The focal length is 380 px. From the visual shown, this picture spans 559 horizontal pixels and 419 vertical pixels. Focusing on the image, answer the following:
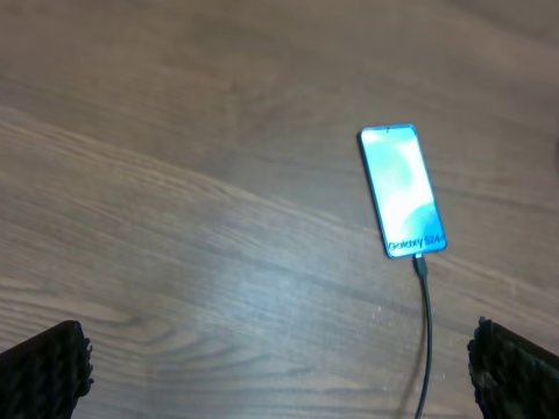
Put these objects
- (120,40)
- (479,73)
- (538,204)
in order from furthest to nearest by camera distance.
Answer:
(479,73), (538,204), (120,40)

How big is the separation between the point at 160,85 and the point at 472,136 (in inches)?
15.65

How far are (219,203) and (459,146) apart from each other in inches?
12.40

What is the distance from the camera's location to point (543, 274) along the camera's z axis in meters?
0.464

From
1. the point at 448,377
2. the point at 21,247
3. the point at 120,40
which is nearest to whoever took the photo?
the point at 21,247

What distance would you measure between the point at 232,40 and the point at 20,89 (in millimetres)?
247

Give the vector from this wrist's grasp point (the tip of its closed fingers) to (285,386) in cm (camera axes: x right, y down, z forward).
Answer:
(1.0, 14.3, 28.1)

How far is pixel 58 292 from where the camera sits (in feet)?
1.181

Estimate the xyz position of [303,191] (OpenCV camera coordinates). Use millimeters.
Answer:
(27, -21, 433)

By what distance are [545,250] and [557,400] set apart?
0.490 meters

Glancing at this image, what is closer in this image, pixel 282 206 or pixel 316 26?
pixel 282 206

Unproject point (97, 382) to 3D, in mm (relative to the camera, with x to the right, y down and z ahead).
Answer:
(-171, 162, 347)

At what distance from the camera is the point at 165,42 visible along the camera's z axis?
45.1 centimetres

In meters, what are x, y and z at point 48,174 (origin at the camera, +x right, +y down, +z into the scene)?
(-0.241, -0.037, 0.386)

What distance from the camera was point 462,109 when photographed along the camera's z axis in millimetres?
506

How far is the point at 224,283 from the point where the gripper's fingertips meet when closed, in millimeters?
304

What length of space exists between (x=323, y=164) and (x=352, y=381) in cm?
23.8

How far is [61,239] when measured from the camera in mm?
373

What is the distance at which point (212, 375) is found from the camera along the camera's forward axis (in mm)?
367

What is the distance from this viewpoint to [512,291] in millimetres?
450

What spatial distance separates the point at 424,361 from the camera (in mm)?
409

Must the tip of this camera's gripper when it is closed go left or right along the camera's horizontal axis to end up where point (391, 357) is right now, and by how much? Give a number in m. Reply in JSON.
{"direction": "right", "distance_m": 0.123}

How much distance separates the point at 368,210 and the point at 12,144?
394mm

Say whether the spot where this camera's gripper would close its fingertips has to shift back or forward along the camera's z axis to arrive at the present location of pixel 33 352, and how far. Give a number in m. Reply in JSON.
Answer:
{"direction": "back", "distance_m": 0.024}

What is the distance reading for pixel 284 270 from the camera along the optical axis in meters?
0.406

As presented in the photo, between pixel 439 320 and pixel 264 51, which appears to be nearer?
pixel 439 320
